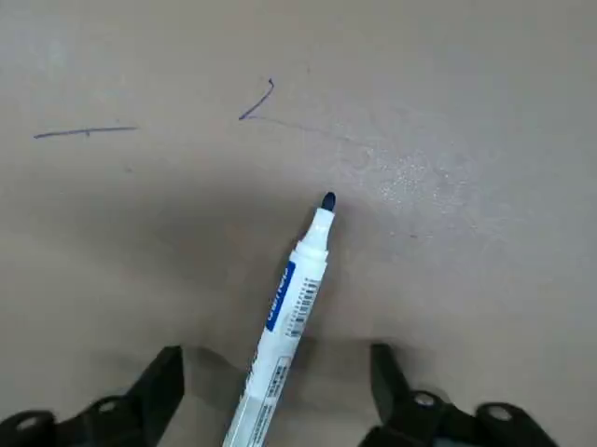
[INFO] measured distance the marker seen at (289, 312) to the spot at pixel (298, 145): 6.7 cm.
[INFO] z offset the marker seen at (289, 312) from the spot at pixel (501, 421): 5.2 cm.
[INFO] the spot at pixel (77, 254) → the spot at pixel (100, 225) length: 1.6 cm.
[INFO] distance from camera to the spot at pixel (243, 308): 15.1 cm.
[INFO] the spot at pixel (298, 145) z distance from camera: 14.7 cm.
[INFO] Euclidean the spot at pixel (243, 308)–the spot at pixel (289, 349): 2.5 cm.
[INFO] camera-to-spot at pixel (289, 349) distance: 14.3 cm.
